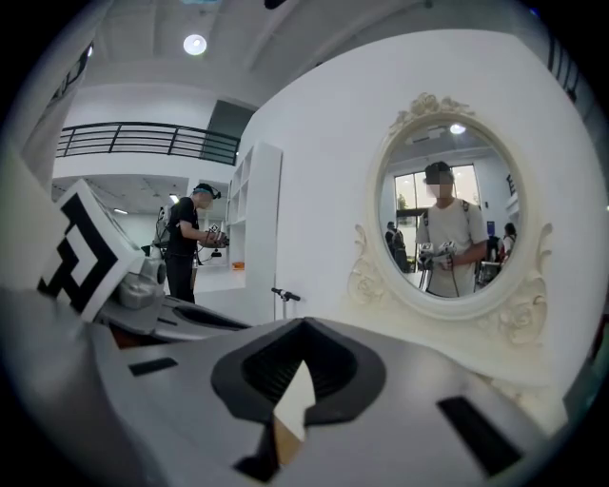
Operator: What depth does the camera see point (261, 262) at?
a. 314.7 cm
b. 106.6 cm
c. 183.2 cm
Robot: b
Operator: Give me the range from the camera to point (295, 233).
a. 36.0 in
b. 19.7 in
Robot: a
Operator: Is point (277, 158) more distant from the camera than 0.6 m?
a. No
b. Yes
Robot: b
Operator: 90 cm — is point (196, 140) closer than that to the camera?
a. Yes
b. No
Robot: b
